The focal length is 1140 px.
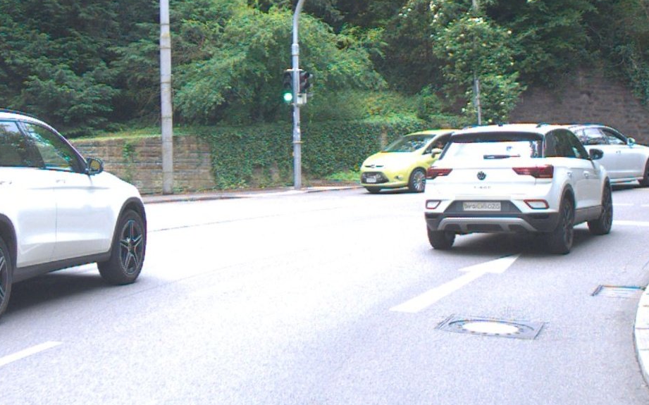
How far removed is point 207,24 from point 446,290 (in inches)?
954

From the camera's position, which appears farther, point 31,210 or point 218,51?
point 218,51

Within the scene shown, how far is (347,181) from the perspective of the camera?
33.2m

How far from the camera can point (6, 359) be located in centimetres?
745

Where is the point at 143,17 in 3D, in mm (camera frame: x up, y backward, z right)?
(5827, -37058, -5980)

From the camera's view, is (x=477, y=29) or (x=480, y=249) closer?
(x=480, y=249)

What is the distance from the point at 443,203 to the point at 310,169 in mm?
20098

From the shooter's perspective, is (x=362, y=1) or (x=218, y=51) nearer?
(x=218, y=51)

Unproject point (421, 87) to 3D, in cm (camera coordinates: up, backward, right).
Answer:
(392, -4106, 343)

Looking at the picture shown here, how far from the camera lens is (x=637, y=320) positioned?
32.4ft

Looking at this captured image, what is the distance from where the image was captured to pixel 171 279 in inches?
461

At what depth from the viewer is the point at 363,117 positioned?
37735mm

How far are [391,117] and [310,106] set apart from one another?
3177 mm

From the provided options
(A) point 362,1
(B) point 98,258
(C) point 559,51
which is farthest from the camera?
(A) point 362,1

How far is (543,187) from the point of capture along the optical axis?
13749mm

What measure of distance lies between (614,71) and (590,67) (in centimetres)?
94

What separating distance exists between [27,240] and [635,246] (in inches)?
350

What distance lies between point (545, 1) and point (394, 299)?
95.5ft

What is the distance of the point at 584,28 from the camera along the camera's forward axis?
127ft

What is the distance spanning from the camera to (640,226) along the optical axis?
17780mm

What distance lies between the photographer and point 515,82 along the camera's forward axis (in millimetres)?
36244

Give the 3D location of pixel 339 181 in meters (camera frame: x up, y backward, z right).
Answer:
(0.60, -33.40, 0.43)

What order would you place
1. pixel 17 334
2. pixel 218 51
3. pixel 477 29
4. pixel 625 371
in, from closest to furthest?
pixel 625 371 < pixel 17 334 < pixel 218 51 < pixel 477 29
